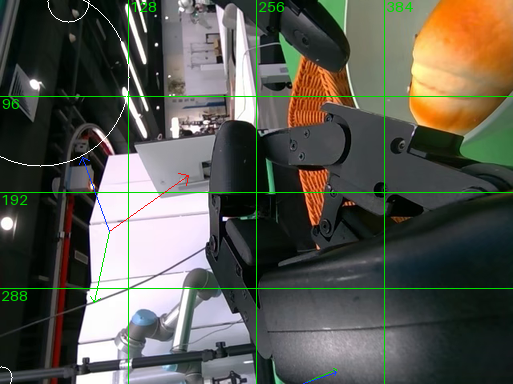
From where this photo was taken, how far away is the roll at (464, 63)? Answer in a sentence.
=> I'd estimate 0.14 meters.
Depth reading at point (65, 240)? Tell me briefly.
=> 4.16 meters.
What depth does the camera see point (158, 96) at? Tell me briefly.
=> 5.57 meters, roughly.
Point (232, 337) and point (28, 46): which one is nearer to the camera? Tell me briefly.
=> Point (232, 337), I think.
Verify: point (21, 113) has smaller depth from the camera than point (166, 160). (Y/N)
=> N.
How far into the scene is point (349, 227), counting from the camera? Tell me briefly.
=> Roughly 0.12 meters.
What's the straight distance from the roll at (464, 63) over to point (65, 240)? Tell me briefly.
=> Just about 4.84 meters.
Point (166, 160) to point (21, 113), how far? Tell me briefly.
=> 3.25 meters
